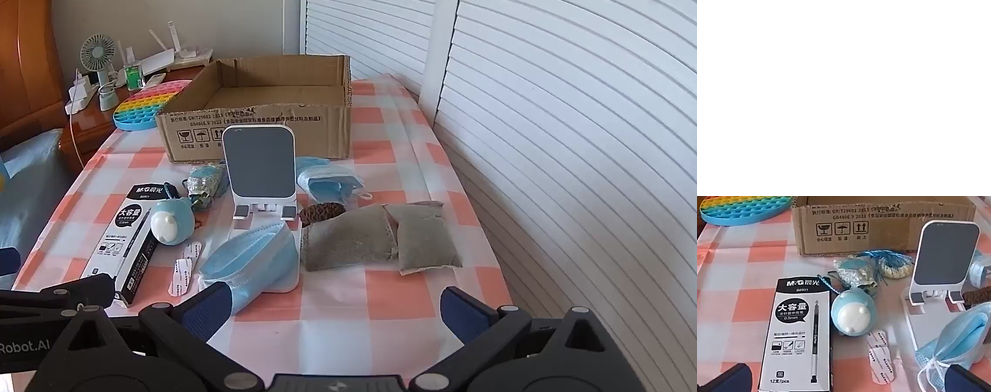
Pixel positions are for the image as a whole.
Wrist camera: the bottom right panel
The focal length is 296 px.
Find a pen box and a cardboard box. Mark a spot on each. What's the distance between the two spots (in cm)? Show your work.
Pen box: pixel (797, 340), depth ≈ 28.2 cm
Cardboard box: pixel (880, 217), depth ≈ 37.9 cm
Gap across the image ≈ 17.3 cm
Depth gap = 37.9 - 28.2 = 9.7 cm
Total distance = √(gap across the image² + depth gap²) = √(17.3² + 9.7²) = 19.8 cm
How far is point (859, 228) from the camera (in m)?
0.389
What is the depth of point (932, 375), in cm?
25.8
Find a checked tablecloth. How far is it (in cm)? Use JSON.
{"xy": [725, 284], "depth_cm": 37.2}
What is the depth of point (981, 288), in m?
0.333
